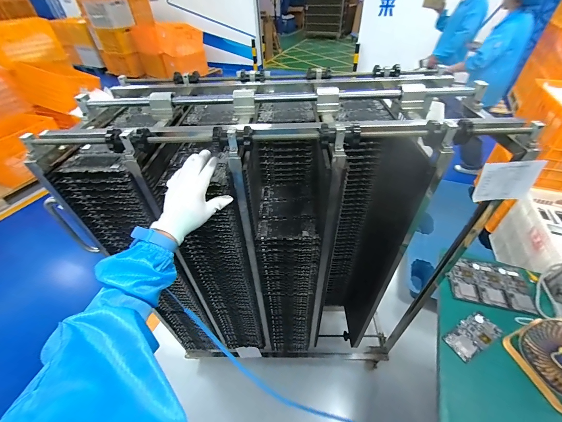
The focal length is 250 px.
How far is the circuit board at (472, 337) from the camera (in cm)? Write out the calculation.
Edge pixels: (454, 353), (489, 320)
Actual span ~ 13.0 cm
Span in pixels = sqrt((489 - 454)**2 + (353 - 320)**2) = 48 px
Distance from the camera = focal length * actual span / span in pixels = 250 * 13.0 / 48 = 67.7 cm
